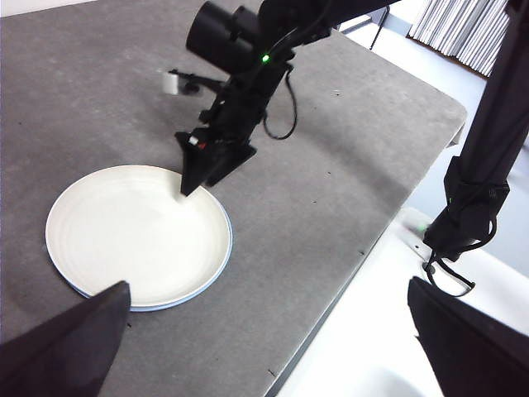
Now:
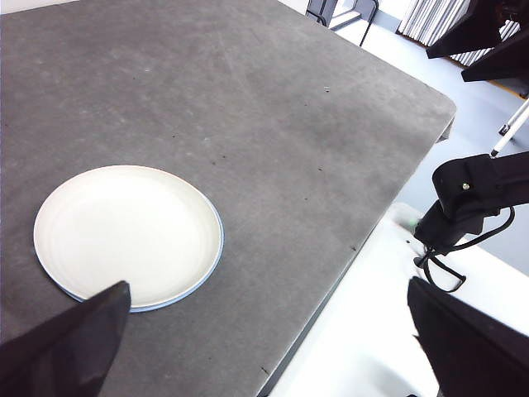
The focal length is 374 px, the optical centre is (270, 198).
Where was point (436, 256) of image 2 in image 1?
[444, 262]
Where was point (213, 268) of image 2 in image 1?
[222, 269]
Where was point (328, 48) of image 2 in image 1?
[339, 51]
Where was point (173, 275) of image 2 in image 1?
[182, 275]
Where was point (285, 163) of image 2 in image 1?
[294, 165]
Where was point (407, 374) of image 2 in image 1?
[415, 380]
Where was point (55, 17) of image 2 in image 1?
[70, 17]
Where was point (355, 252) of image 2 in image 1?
[364, 256]
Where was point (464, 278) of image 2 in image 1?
[473, 285]
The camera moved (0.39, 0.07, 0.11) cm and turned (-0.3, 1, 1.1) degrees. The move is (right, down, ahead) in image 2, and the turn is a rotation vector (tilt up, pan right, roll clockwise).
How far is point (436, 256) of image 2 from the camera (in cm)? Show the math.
In image 1: (444, 262)
Lens distortion: small
Corrected for the turn = (444, 262) rotated by (0.3, -1, -1.1) degrees = (437, 256)
Parallax in x = 437 − 436 = 1 px, too small to triangulate
Estimated depth ≈ 56.6 cm
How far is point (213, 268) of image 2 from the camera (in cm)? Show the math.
In image 1: (222, 269)
Lens distortion: small
Corrected for the turn = (222, 269) rotated by (0.3, -1, -1.1) degrees = (217, 268)
Parallax in x = 217 − 213 = 4 px, too small to triangulate
Estimated depth ≈ 45.6 cm
